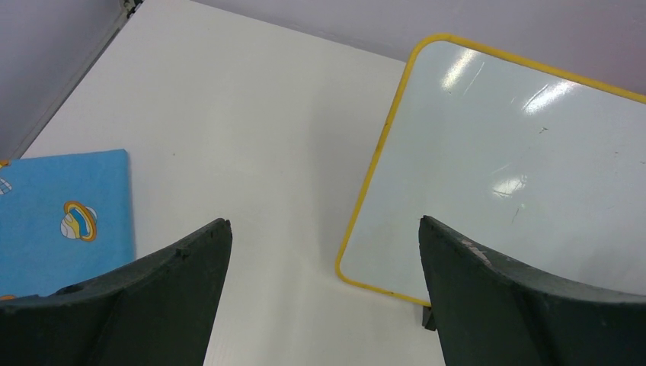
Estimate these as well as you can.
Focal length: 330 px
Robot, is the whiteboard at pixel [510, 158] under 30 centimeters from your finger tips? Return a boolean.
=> True
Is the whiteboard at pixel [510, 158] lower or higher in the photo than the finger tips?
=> Higher
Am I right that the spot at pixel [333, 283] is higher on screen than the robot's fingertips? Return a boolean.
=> False
